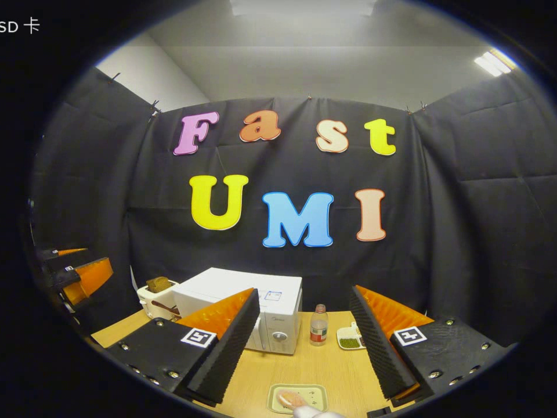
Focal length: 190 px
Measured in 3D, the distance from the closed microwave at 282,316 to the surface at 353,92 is 266.0 cm.
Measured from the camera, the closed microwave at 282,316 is 42.1 cm away.
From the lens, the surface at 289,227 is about 90.2 cm away.
